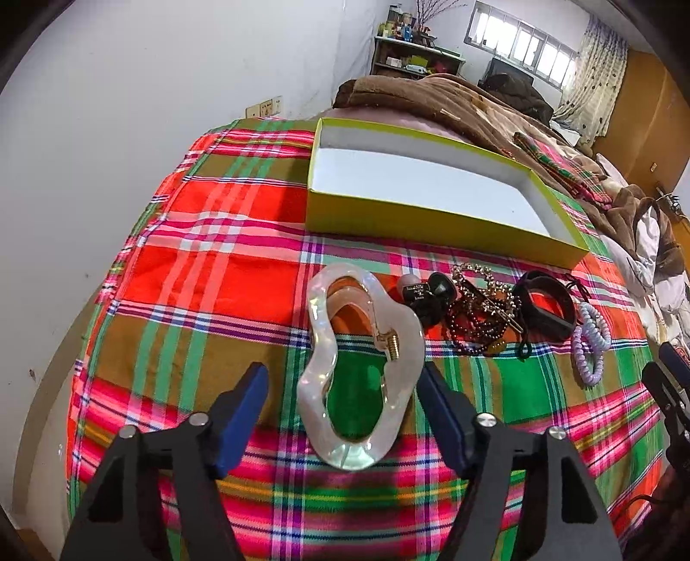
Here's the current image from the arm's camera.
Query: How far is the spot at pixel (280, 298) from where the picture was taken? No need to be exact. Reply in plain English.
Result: The scene depth at the spot at pixel (280, 298) is 0.14 meters.
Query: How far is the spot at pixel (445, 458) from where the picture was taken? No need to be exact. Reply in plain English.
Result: The scene depth at the spot at pixel (445, 458) is 0.07 meters.
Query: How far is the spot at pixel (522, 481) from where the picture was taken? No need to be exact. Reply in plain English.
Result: The scene depth at the spot at pixel (522, 481) is 0.10 meters.
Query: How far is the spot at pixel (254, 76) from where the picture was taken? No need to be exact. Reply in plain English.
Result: The scene depth at the spot at pixel (254, 76) is 0.75 meters.
